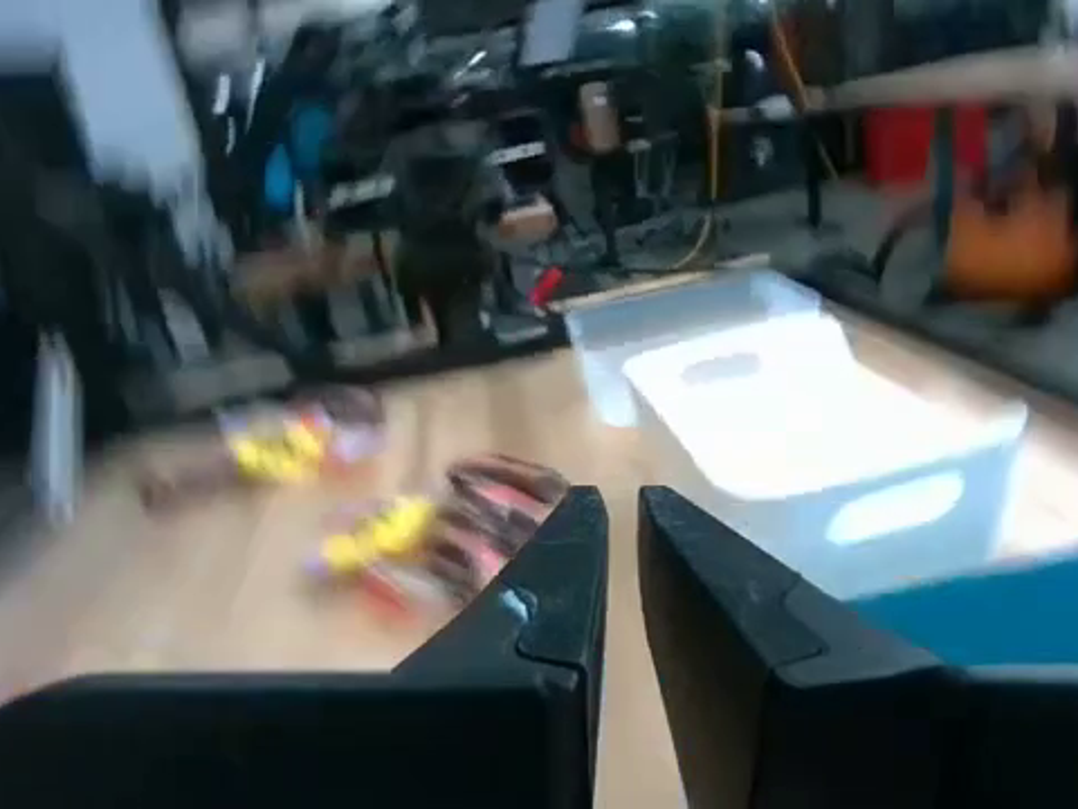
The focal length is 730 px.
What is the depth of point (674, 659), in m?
0.086
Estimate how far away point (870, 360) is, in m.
0.576
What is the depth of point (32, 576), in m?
0.507
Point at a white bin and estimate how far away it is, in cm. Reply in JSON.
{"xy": [773, 389], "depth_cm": 47.8}
